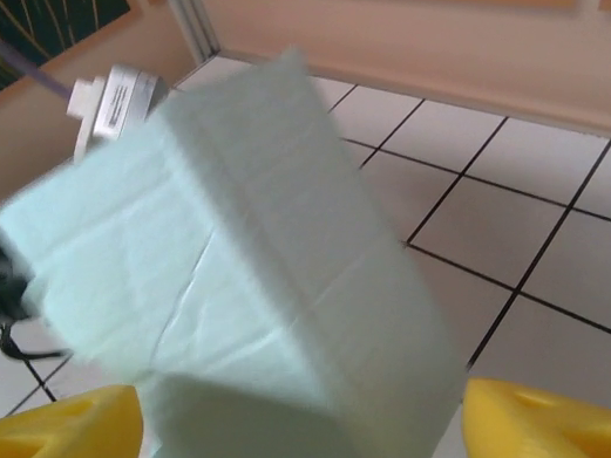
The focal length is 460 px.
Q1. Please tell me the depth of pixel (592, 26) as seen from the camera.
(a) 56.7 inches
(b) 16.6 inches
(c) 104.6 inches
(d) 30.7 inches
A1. b

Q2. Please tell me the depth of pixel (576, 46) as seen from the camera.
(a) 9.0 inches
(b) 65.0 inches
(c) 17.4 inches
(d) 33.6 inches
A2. c

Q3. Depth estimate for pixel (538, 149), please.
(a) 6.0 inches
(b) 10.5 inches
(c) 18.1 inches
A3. c

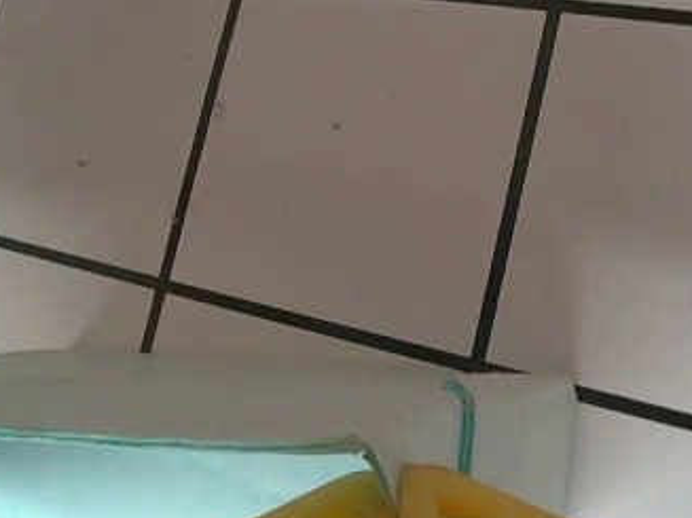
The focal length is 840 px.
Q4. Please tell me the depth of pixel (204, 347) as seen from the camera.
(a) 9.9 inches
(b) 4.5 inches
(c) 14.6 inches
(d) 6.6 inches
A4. a

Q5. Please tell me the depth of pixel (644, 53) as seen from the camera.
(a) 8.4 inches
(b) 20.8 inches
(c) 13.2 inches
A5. a

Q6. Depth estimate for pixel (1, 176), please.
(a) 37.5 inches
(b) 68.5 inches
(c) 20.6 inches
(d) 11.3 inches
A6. d

